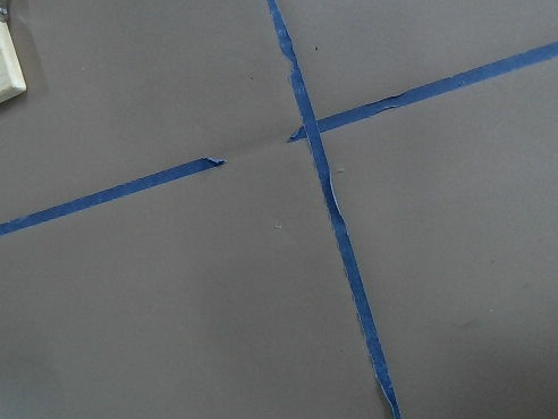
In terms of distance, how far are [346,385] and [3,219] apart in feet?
1.043

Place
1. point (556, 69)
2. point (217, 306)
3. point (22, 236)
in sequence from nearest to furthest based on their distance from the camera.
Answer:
point (556, 69) < point (217, 306) < point (22, 236)

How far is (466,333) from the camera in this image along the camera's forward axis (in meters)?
0.384

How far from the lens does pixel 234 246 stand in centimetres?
41.4

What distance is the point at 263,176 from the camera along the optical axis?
407mm

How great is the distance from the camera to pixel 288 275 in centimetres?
40.7

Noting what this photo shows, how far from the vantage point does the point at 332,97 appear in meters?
0.394

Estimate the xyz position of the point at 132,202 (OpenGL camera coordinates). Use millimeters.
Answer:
(-120, 6, -429)

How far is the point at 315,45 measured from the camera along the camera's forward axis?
0.395 metres

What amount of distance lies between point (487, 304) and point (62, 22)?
1.326 ft

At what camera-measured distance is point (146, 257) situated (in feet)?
1.405

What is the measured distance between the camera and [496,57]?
372 millimetres

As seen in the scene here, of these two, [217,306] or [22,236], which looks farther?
[22,236]

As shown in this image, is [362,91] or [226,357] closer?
[362,91]

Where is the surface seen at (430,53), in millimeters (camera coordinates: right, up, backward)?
(110, 114, -380)

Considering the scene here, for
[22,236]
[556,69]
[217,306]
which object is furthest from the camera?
[22,236]

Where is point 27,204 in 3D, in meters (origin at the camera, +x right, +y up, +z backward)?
(-0.215, 0.004, -0.447)

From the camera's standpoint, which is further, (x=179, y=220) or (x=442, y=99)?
(x=179, y=220)

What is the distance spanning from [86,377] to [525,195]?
374mm

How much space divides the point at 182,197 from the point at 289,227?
3.57 inches

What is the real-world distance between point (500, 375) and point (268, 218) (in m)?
0.202

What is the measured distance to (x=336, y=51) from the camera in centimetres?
39.2

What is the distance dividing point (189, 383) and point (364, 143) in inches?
9.23
